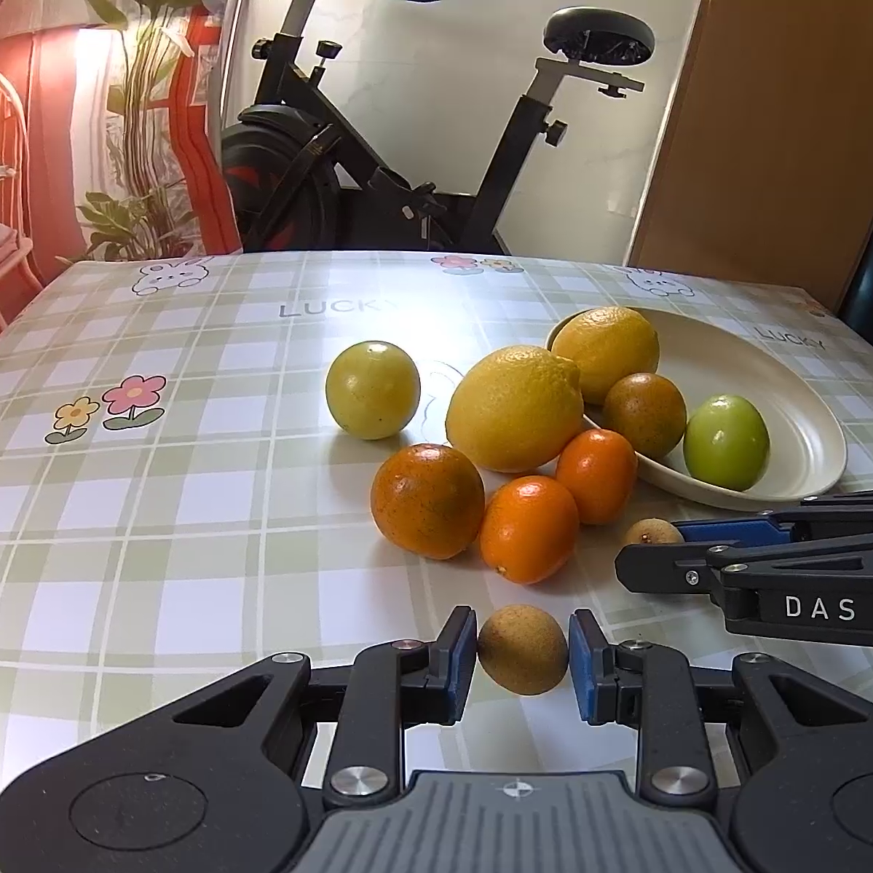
(1) Looking at this photo, which side of the green fruit at x=374, y=382 holds the lemon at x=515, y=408, right or left?
Solution: right
(2) If you rotated the image a full 360 degrees, which side of the green fruit at x=374, y=382 would the lemon be on, right or left?
Solution: right
